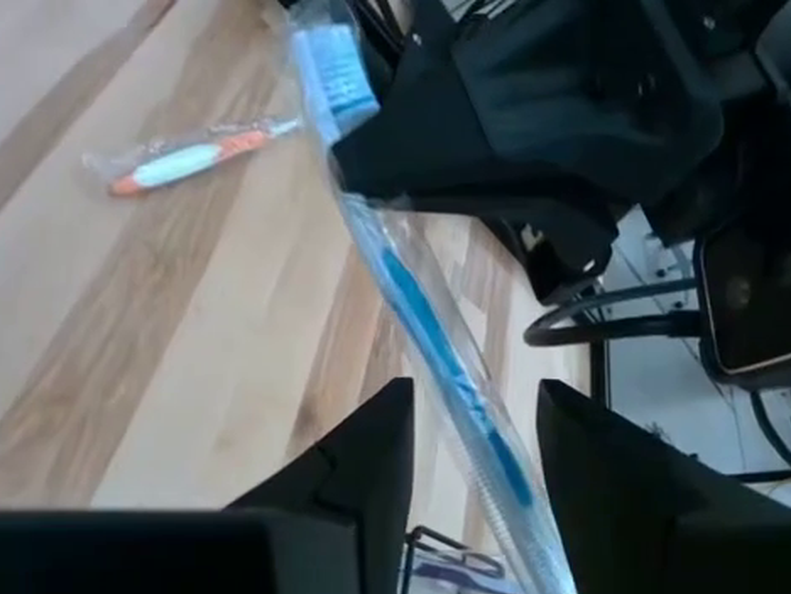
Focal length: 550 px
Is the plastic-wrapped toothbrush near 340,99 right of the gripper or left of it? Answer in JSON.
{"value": "left"}

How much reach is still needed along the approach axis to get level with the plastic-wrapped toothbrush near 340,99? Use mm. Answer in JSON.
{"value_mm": 44}

